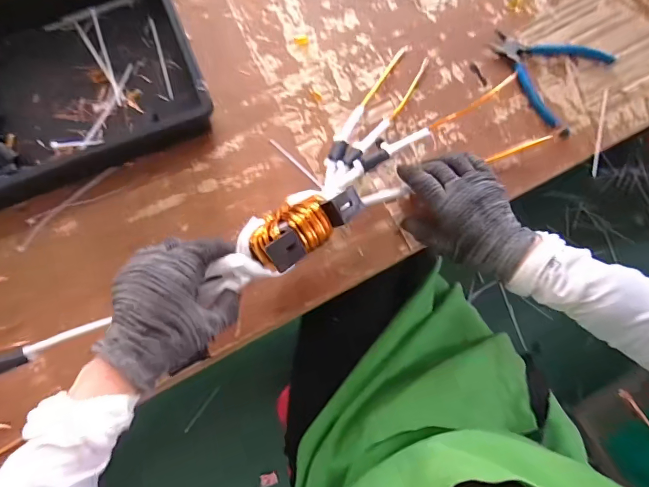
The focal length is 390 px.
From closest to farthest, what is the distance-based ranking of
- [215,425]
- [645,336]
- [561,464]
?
1. [561,464]
2. [645,336]
3. [215,425]

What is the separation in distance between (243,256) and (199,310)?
64mm

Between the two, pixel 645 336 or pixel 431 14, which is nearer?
pixel 645 336

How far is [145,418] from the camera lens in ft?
3.41

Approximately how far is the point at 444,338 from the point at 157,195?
0.41m

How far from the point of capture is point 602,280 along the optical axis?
360 millimetres

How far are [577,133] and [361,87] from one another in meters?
0.27

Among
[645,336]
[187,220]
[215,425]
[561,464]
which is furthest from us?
[215,425]

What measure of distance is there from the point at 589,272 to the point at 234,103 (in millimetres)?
431

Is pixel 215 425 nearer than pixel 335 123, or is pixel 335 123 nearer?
pixel 335 123

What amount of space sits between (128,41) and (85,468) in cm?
48.1

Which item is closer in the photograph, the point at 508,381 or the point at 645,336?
the point at 645,336

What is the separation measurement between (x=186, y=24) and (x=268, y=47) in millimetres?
112

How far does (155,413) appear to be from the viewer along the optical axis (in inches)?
41.39

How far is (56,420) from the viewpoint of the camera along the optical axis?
0.27 m

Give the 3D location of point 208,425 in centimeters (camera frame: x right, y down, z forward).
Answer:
(-32.4, 50.9, 109.5)

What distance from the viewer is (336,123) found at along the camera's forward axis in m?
0.48

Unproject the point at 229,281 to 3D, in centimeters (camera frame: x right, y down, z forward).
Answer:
(-8.7, 3.5, 36.0)

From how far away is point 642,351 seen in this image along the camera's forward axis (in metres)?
0.36

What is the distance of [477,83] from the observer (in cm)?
48.9

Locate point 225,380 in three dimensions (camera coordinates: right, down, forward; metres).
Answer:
(-0.284, 0.393, 1.129)

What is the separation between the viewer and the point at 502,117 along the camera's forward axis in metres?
0.48

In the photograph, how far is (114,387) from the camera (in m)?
0.29
